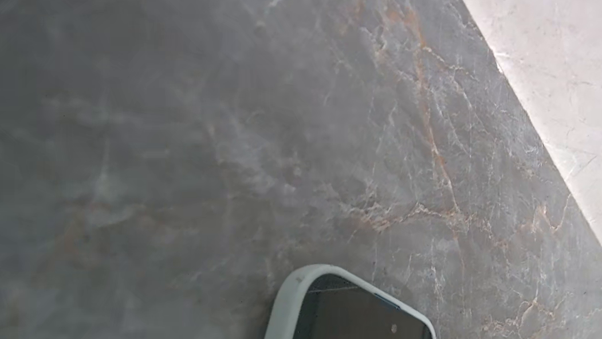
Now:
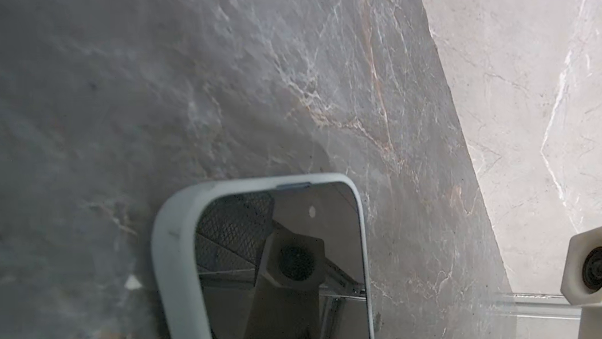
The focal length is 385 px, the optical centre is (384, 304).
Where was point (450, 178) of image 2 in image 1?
[531, 202]
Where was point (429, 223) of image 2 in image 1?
[506, 261]
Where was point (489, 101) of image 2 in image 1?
[576, 107]
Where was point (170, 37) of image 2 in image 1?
[249, 233]
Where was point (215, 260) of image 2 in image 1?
moved
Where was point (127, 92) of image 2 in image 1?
[222, 293]
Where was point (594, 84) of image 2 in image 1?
out of view
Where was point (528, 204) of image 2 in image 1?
out of view
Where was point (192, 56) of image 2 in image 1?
[267, 237]
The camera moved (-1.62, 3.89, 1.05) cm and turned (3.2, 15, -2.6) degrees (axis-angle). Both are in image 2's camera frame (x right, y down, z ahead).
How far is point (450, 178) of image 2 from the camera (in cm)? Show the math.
Match in image 1: (531, 202)
Lens distortion: small, but non-square pixels can throw off triangulation
Depth by eye ≈ 28.5 cm
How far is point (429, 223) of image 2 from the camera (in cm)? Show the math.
Match in image 1: (506, 261)
Lens distortion: small
With the camera's turn undone = (506, 261) rotated by (-3.2, -15, 2.6) degrees = (402, 287)
Shift in y = 287 - 223 = 64 px
Pixels from centre = 287 - 304 = -17 px
Depth = (focal length × move down - pixels from centre × move ahead) / shift = (385 × 3.89 - (-17) × 1.05) / 64 = (1497.65 - (-17.85)) / 64 = 1515.5 / 64 = 23.7 cm
